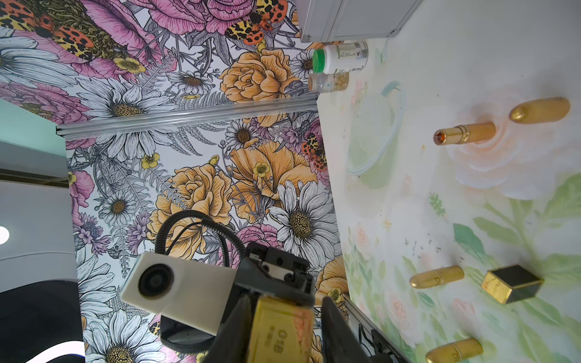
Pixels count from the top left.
Say how far the surface at (314, 196) is from the printed label seen at (276, 336). Report lengths in inches. A rough figure will do.

29 inches

Which sits in front relative to the camera, the surface at (178, 71) or the surface at (314, 196)?

the surface at (178, 71)

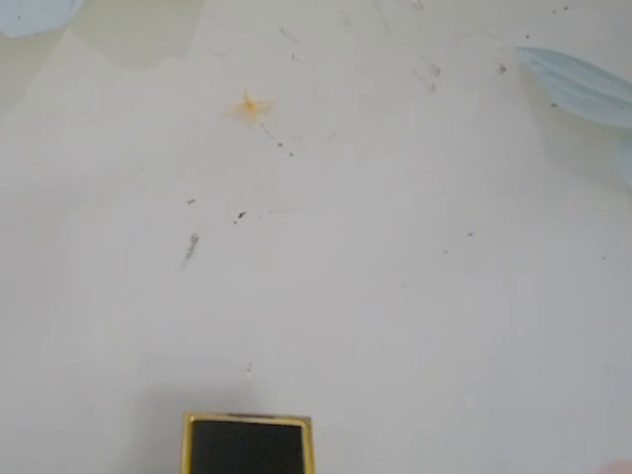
Say how far the surface at (312, 61) is from the surface at (614, 404). Report lengths in inches. A rough figure will do.

5 inches

Which sits in front relative to the camera, the surface at (312, 61) or the surface at (614, 404)?

the surface at (614, 404)

